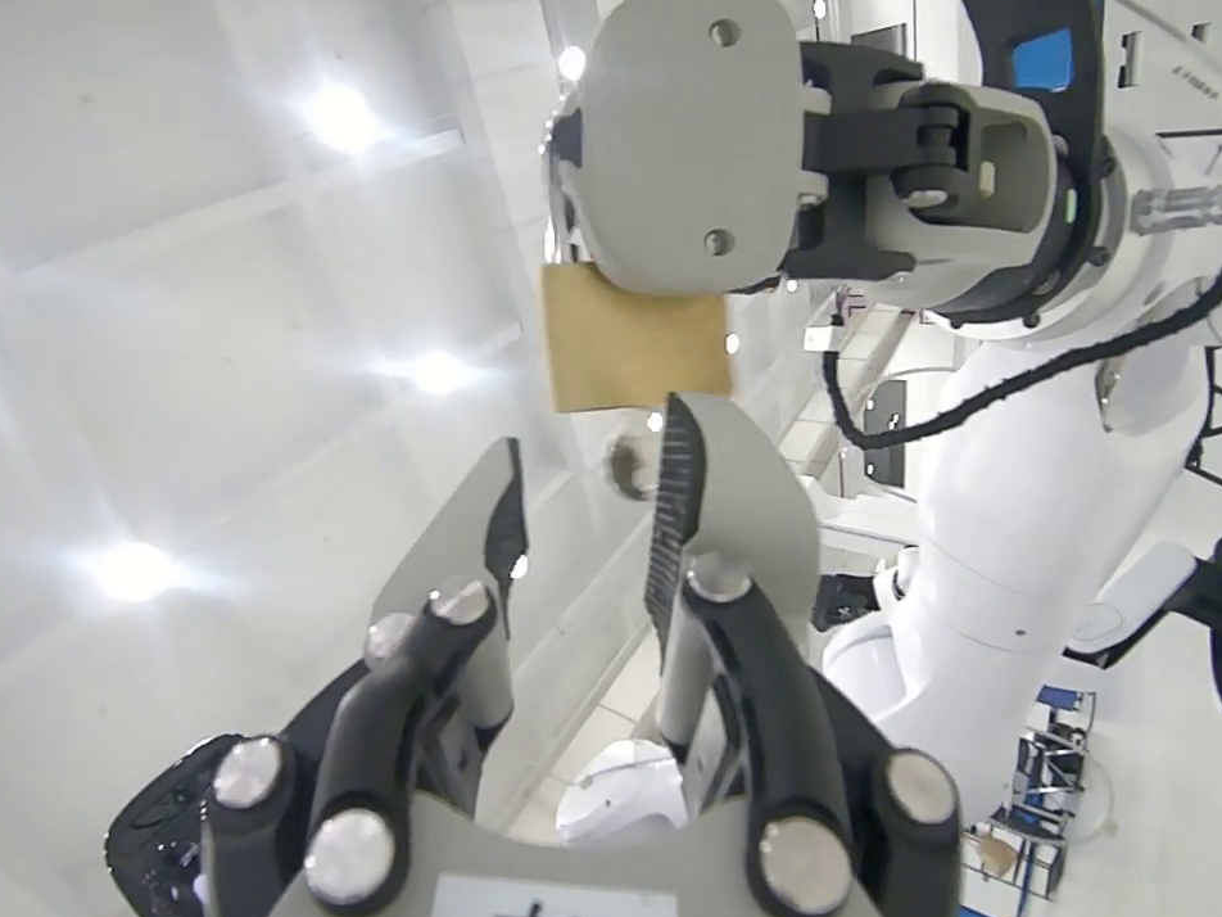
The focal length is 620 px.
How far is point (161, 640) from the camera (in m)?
2.73
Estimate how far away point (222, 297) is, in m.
2.74
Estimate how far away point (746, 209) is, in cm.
12.1
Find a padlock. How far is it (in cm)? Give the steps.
Pixel: (634, 353)
Edges: (544, 339), (727, 330)
Size in pixels = sqrt((727 - 544)^2 + (339 - 330)^2) = 183 px
Actual size ≈ 4.0 cm
Distance from the camera = focal length * actual size / size in pixels = 620 * 4.0 / 183 = 13.6 cm
